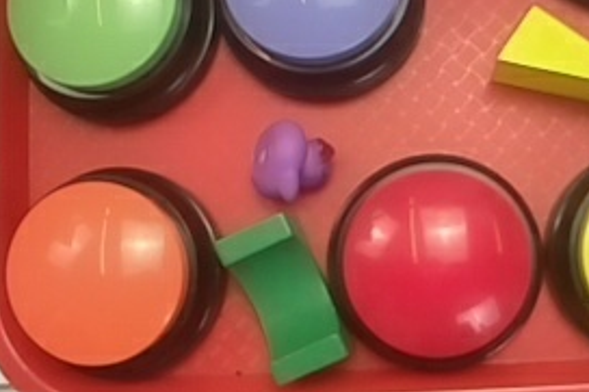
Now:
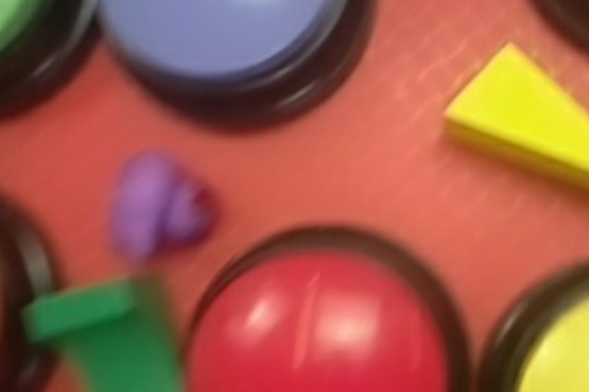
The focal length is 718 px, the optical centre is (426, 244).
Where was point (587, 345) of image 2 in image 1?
out of view
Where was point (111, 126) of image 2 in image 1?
[239, 113]
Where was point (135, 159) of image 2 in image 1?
[271, 130]
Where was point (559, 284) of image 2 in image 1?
out of view
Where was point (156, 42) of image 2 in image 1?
[278, 41]
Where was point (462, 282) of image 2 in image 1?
[521, 188]
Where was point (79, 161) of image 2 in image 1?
[218, 143]
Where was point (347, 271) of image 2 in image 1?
[446, 182]
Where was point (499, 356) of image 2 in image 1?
[560, 232]
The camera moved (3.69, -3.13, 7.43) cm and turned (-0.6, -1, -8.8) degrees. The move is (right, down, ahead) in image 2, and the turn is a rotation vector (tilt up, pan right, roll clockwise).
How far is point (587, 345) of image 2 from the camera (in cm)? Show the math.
Match in image 1: out of view, so can't triangulate
Estimated depth ≈ 18.7 cm
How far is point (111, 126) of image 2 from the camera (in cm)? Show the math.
Match in image 1: (239, 113)
Lens distortion: small
Without the rotation = (239, 113) rotated by (0.6, 1, 8.8) degrees = (275, 80)
Shift in x = 275 - 111 = 164 px
Pixels from centre = 275 - 426 = -151 px
Depth = (focal length × move right - pixels from centre × move ahead) / shift = (718 × 3.69 - (-151) × 7.43) / 164 = (2649.42 - (-1121.93)) / 164 = 3771.35 / 164 = 23.0 cm
